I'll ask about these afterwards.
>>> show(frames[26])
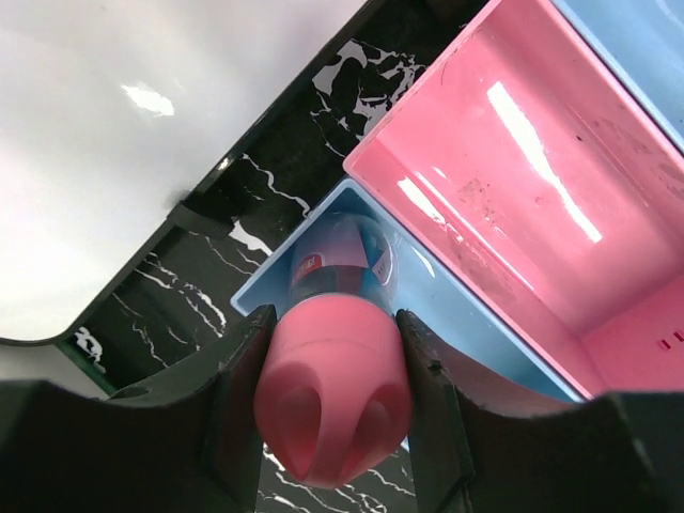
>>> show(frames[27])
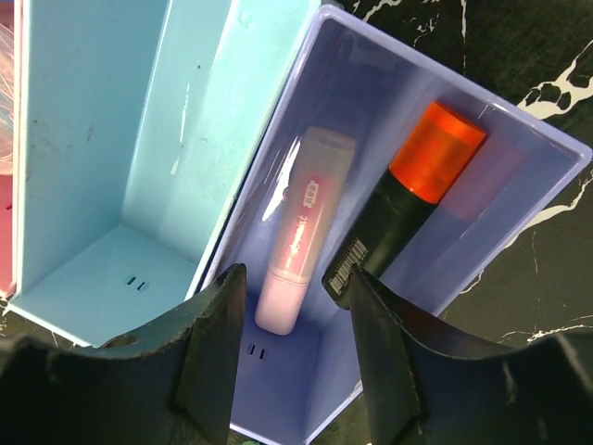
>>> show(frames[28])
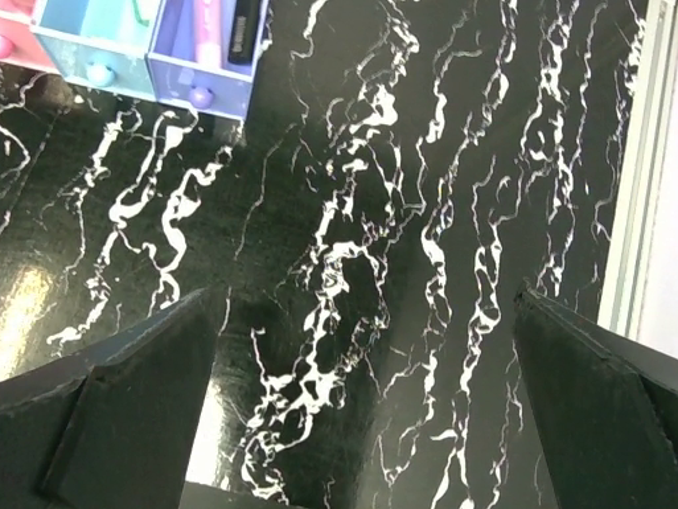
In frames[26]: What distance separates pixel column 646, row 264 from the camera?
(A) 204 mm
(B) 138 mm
(A) 204 mm

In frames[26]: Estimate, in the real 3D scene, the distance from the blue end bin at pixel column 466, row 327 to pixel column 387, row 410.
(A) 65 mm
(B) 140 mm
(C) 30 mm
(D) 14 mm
(B) 140 mm

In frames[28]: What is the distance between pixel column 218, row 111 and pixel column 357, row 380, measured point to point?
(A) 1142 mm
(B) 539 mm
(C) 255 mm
(C) 255 mm

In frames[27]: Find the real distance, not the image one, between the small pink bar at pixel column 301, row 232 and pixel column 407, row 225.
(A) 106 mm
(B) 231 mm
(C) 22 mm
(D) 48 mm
(D) 48 mm

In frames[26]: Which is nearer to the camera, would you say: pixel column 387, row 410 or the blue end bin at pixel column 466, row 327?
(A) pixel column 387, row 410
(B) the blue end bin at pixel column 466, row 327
(A) pixel column 387, row 410

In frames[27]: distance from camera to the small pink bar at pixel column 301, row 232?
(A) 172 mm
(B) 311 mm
(A) 172 mm

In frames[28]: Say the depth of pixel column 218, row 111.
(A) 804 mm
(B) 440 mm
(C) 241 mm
(B) 440 mm

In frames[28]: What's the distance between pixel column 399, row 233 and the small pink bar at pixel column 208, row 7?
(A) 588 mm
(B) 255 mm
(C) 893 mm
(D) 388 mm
(B) 255 mm

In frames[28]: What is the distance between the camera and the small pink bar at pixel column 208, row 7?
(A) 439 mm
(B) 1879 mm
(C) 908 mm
(A) 439 mm

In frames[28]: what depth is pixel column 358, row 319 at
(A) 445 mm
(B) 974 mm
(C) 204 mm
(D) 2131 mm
(A) 445 mm

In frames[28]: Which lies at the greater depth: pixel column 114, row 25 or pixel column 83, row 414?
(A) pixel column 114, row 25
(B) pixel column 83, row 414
(A) pixel column 114, row 25

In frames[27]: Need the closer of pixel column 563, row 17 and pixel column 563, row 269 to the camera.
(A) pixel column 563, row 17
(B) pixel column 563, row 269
(A) pixel column 563, row 17

